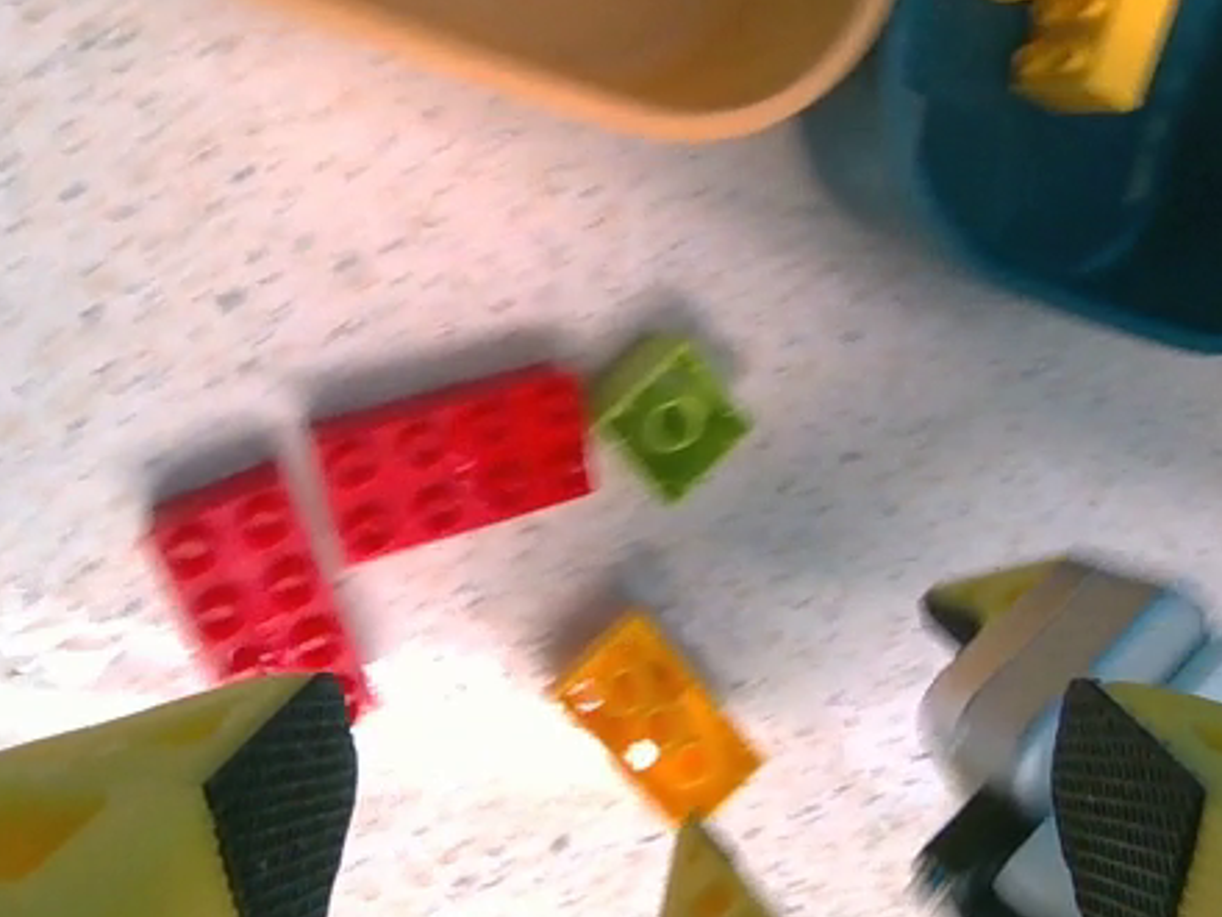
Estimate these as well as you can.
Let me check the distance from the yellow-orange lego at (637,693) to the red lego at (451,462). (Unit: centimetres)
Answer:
8.2 centimetres
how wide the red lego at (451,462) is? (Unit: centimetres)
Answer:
3.3 centimetres
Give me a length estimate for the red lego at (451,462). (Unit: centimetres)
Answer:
6.1 centimetres
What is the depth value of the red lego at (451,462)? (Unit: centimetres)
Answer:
25.3 centimetres
